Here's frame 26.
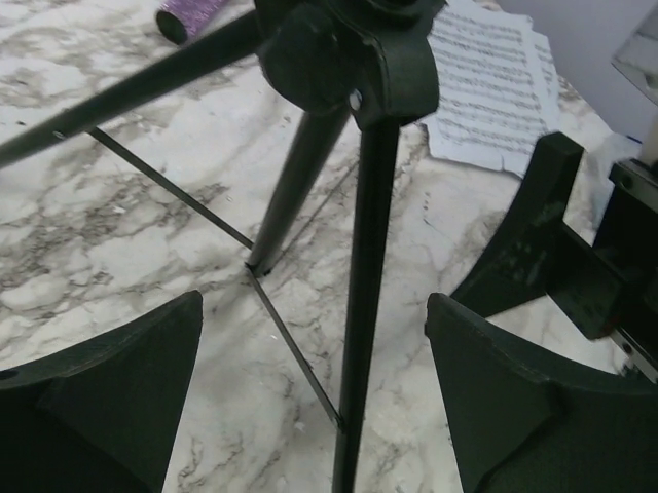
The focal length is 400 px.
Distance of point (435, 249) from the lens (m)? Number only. 0.409
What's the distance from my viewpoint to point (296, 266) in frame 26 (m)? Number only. 0.354
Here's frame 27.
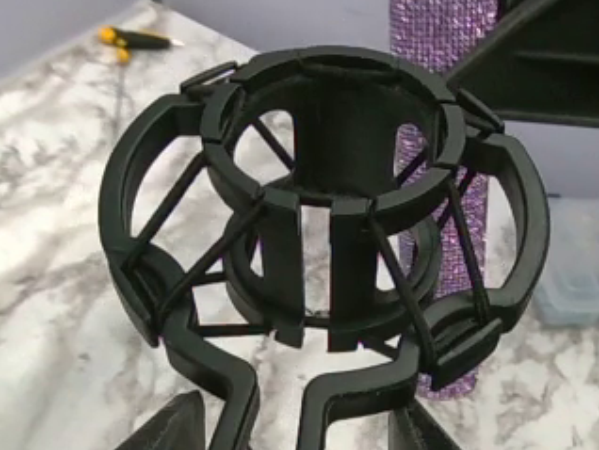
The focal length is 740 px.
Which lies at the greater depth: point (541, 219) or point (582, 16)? point (582, 16)
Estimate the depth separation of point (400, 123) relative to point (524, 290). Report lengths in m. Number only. 0.027
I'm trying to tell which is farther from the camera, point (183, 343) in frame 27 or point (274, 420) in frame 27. point (274, 420) in frame 27
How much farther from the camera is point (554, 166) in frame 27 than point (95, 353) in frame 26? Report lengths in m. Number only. 0.727
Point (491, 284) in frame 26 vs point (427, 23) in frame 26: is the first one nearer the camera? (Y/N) N.
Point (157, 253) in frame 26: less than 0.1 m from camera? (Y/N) N.
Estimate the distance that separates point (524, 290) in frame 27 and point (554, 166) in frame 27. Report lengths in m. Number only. 0.721
